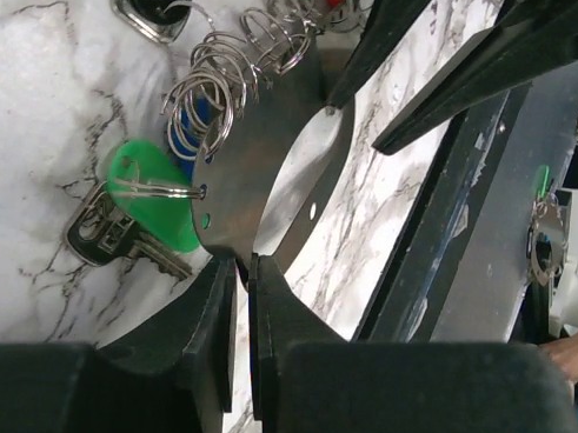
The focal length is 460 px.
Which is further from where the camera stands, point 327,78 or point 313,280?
point 313,280

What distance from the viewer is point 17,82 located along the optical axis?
0.354 ft

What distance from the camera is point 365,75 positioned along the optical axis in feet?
0.569

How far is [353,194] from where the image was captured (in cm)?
25.8

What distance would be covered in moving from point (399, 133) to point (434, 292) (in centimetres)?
26.6

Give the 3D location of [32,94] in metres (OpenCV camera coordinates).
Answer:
(-0.064, -0.031, 0.112)

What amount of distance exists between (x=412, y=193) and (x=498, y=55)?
0.185 meters

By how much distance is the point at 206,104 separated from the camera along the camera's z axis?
0.505 ft

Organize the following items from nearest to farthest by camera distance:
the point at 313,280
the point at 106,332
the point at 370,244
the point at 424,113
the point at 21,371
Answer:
the point at 21,371
the point at 106,332
the point at 424,113
the point at 313,280
the point at 370,244

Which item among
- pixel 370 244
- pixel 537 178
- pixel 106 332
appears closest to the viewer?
pixel 106 332

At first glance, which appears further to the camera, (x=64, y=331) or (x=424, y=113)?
(x=424, y=113)

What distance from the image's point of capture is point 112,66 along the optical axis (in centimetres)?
12.7

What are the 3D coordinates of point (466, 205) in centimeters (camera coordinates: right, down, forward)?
(16.2, -1.0, 43.0)

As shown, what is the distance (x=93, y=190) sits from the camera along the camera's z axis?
131 mm

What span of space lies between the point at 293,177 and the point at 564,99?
0.690 m

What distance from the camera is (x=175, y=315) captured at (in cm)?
9.3

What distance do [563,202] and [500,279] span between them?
13.36 inches

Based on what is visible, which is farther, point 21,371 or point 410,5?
point 410,5

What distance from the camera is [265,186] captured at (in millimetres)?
178

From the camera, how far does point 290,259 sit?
218mm

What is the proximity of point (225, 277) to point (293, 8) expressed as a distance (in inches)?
4.53

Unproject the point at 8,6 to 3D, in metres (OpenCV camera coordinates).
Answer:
(-0.065, -0.049, 0.103)

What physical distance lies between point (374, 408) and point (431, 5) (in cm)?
29.9
